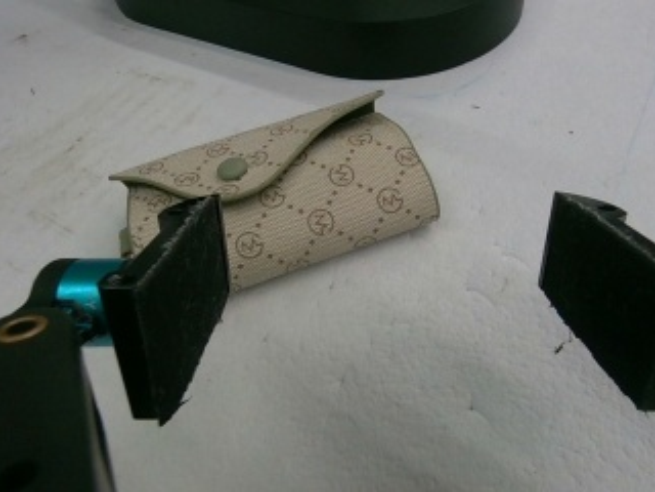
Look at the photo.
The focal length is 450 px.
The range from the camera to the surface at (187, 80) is 9.7 in.
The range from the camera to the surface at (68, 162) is 8.5 in.
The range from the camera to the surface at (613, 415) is 4.5 in.
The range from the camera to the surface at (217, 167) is 6.0 in.
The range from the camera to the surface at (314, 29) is 8.4 in.
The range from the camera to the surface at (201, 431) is 5.1 in.
